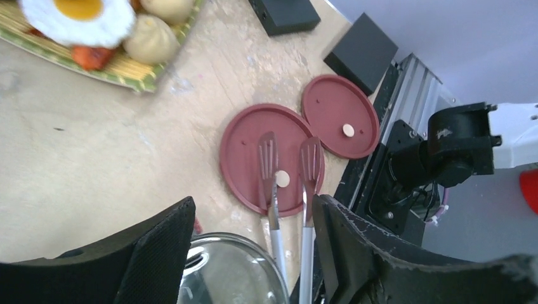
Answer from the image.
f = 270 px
**Question:** How much lateral travel brings the tool tip in line with the food @ <150, 45>?
**Answer:** left 12.2 cm

**Question:** Could you tell me how far to the left or right the fried egg is from the fingers?
**Answer:** left 16.9 cm

**Question:** How far should the end effector advance along its axis to be level with the food @ <150, 45>?
**Answer:** 19.8 cm

